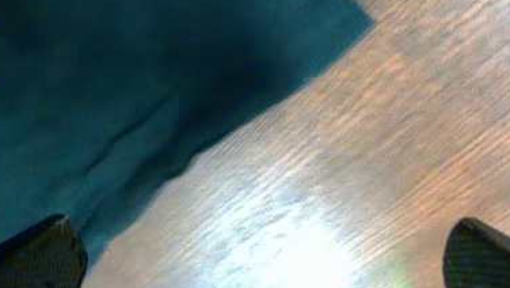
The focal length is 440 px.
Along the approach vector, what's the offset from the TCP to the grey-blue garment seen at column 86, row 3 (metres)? Approximately 0.070 m
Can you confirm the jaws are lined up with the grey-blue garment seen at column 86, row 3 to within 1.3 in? Nope
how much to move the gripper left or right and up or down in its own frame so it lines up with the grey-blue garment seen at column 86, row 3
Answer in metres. 0.057 m left, 0.041 m up
